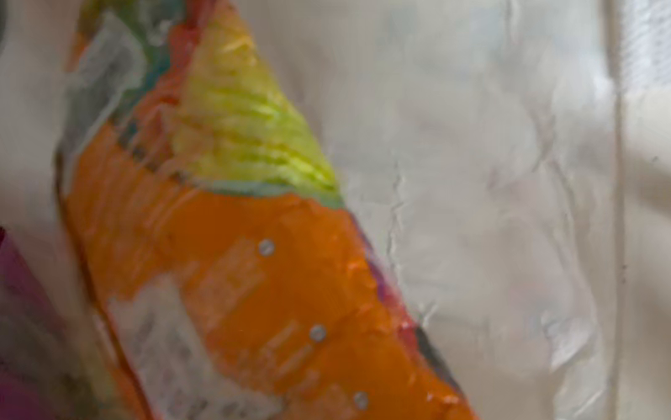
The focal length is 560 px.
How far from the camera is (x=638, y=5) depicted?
0.09 metres

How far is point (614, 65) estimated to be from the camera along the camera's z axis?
0.326ft

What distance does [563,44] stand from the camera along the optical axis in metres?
0.10

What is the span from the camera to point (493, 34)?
111mm

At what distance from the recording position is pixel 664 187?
0.367 ft

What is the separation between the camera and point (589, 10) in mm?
96
